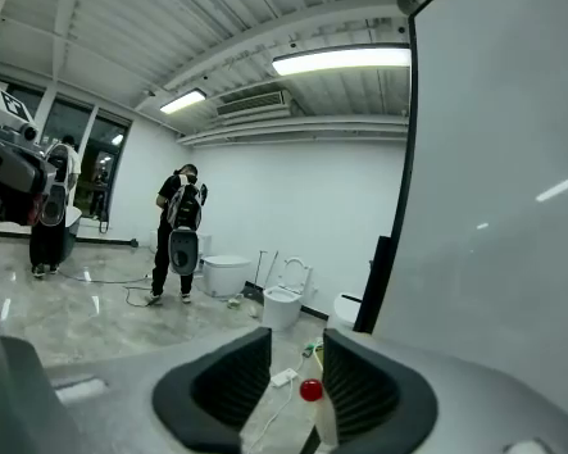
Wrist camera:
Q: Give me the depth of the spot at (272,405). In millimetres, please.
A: Approximately 968mm
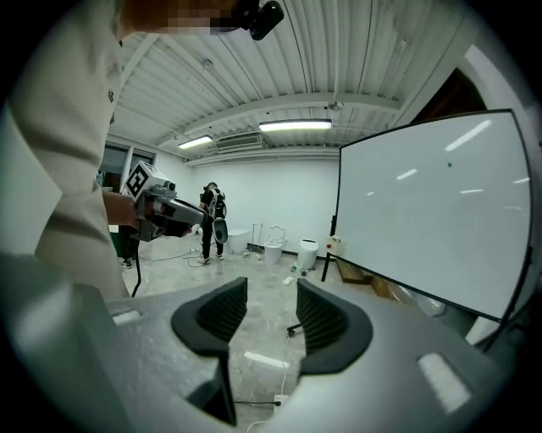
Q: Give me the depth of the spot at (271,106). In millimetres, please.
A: Approximately 1579mm
